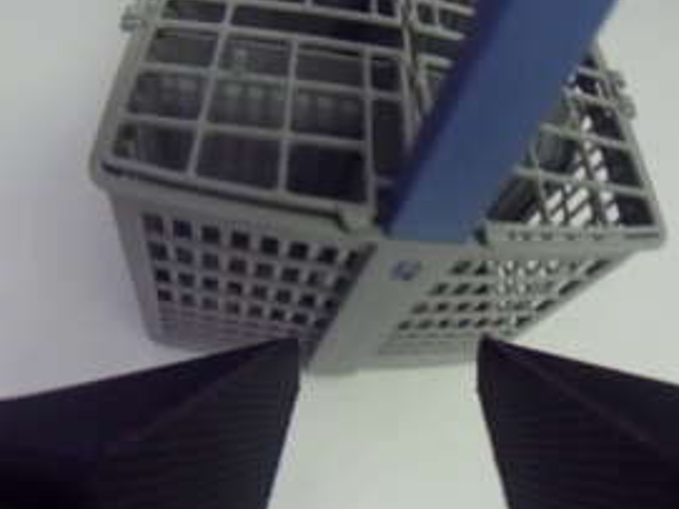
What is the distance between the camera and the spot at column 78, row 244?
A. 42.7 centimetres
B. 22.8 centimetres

B. 22.8 centimetres

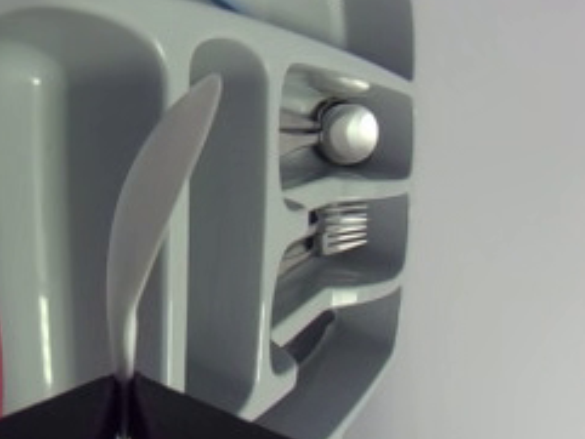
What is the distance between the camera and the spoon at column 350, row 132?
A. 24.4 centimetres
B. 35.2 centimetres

B. 35.2 centimetres

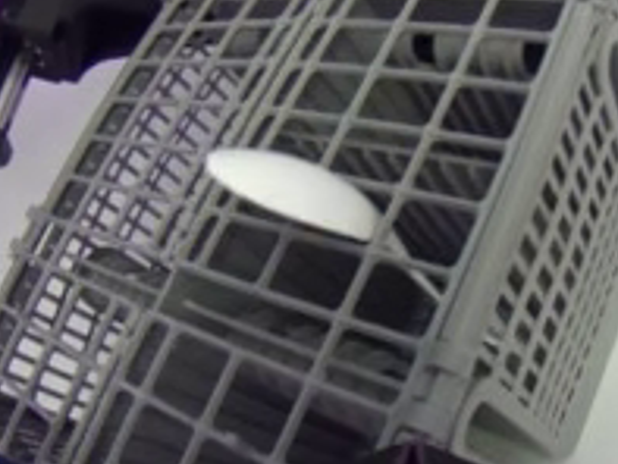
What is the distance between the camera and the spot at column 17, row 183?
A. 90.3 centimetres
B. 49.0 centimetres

B. 49.0 centimetres

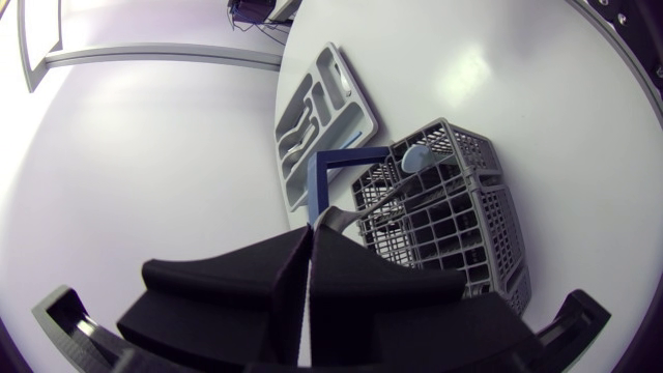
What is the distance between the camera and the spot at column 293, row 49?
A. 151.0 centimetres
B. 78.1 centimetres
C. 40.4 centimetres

B. 78.1 centimetres

